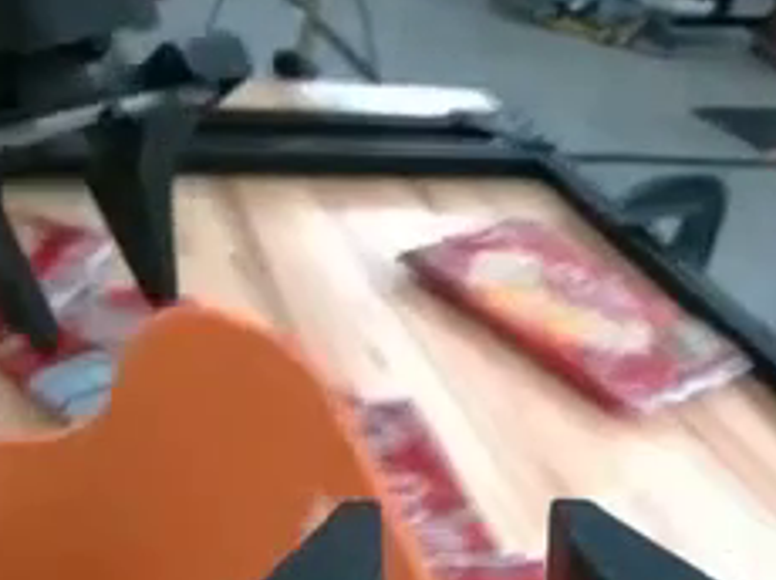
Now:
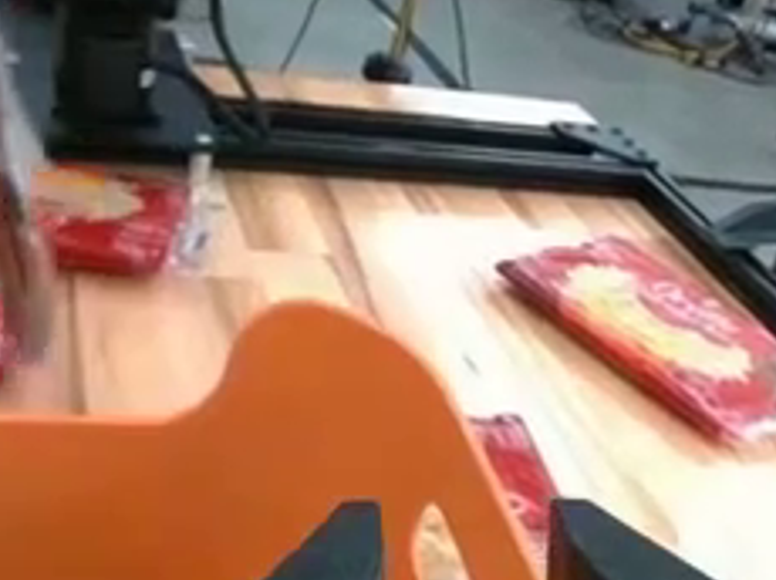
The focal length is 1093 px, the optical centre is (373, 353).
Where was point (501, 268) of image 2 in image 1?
[405, 258]
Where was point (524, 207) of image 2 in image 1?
[428, 196]
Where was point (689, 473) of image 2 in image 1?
[596, 449]
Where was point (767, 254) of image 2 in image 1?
[666, 228]
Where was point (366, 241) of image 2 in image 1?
[271, 239]
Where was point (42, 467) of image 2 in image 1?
out of view
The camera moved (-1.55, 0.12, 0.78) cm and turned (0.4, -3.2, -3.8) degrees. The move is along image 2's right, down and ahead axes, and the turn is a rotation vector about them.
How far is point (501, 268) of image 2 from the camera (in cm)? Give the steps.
Match in image 1: (405, 258)
Lens distortion: small
Without the rotation = (405, 258) rotated by (-0.4, 3.2, 3.8) degrees = (472, 270)
Shift in x = 472 - 501 = -29 px
Pixels from centre = 472 - 373 = 99 px
Depth = (focal length * move right - pixels from centre * move ahead) / shift = (1093 * (-1.55) - 99 * 0.78) / (-29) = (-1694.15 - 77.22) / (-29) = -1771.37 / (-29) = 61.1 cm
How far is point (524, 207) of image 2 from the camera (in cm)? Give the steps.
Match in image 1: (428, 196)
Lens distortion: small
Without the rotation = (428, 196) rotated by (-0.4, 3.2, 3.8) degrees = (499, 209)
Shift in x = 499 - 524 = -25 px
Pixels from centre = 499 - 373 = 126 px
Depth = (focal length * move right - pixels from centre * move ahead) / shift = (1093 * (-1.55) - 126 * 0.78) / (-25) = (-1694.15 - 98.28) / (-25) = -1792.43 / (-25) = 71.7 cm
